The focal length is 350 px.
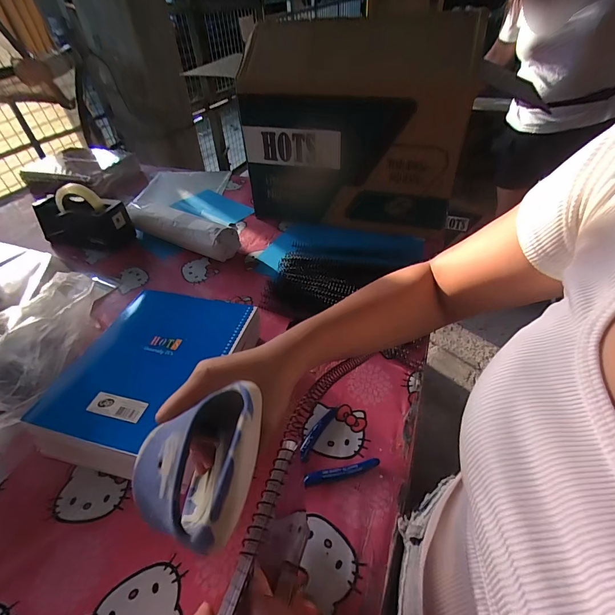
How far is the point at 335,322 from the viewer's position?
31.4 cm

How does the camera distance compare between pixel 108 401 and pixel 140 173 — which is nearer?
pixel 108 401

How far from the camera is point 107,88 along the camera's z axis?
1.91 metres

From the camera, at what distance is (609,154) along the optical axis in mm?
184

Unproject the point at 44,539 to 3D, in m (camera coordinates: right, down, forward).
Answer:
(-0.284, 0.250, 0.377)

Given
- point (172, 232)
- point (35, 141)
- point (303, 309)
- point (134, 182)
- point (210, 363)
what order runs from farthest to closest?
point (35, 141)
point (134, 182)
point (172, 232)
point (303, 309)
point (210, 363)

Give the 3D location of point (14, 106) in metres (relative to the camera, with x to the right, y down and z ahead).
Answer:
(-1.330, -0.910, 1.587)

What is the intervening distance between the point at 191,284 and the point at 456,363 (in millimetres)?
1320

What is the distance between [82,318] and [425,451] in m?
1.13

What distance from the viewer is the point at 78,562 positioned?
0.36m

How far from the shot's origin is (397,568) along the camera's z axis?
345 millimetres

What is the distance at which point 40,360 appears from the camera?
1.650 ft

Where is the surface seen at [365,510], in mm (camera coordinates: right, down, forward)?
(64, 221, 382)

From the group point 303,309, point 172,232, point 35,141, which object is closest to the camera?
point 303,309

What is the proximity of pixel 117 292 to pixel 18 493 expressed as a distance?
14.81 inches

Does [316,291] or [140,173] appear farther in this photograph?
[140,173]

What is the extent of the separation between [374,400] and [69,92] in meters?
2.27

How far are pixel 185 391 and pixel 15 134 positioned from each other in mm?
2069

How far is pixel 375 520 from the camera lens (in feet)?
1.23

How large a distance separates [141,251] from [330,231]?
42.7 centimetres

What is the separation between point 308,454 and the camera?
1.406ft

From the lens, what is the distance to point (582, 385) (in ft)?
0.50

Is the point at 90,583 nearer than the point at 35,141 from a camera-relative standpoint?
Yes
